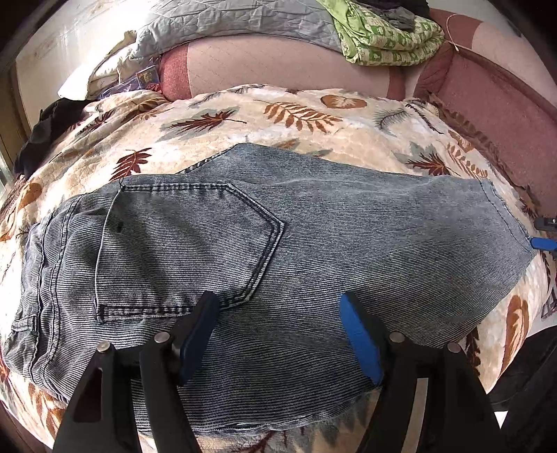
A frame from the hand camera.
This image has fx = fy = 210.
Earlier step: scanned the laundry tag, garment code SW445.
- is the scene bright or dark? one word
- Bright
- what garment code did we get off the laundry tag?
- The garment code was SW445.
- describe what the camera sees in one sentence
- A pair of faded dark denim jeans lies on a cream leaf-print blanket, with black gripper fingers in front and a pink padded backrest behind.
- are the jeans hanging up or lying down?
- lying down on the blanket
- Distance of the jeans near (278, 244) from the lens?
- 5.7 inches
